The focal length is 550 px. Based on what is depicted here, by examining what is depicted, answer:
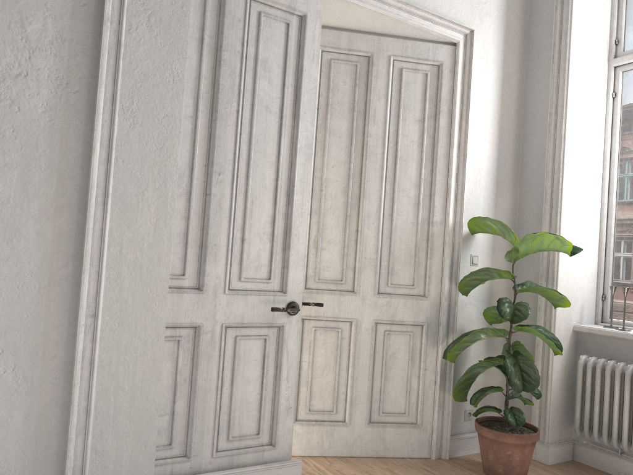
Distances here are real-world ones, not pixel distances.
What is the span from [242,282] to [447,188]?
5.26ft

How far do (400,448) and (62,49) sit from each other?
3.04 metres

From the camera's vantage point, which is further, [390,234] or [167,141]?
[390,234]

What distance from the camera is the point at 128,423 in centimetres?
262

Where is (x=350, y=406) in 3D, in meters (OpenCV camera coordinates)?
(0.22, 1.07, 3.59)

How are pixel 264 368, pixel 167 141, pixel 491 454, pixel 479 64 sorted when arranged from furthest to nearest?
pixel 479 64 → pixel 491 454 → pixel 264 368 → pixel 167 141

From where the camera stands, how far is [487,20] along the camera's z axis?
3.91 meters

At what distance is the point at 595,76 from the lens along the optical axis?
3.98 m

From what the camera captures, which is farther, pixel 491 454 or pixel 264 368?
pixel 491 454

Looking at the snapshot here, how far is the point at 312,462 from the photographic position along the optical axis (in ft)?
11.3

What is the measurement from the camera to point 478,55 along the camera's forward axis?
3.86 meters

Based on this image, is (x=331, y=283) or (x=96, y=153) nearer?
(x=96, y=153)

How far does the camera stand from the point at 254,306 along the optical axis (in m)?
2.98

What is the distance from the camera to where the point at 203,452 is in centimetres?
283

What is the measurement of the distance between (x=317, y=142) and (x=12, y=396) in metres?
2.25

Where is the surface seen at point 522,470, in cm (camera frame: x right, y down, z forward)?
(126, 139, 334)

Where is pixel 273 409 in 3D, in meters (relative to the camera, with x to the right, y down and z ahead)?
(-0.24, 0.94, 3.07)

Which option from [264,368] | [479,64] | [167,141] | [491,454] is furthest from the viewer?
[479,64]

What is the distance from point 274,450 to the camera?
3.06m

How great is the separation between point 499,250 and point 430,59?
1.44 meters

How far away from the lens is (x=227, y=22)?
9.48 feet

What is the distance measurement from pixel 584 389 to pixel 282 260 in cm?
226

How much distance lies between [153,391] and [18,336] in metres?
0.66
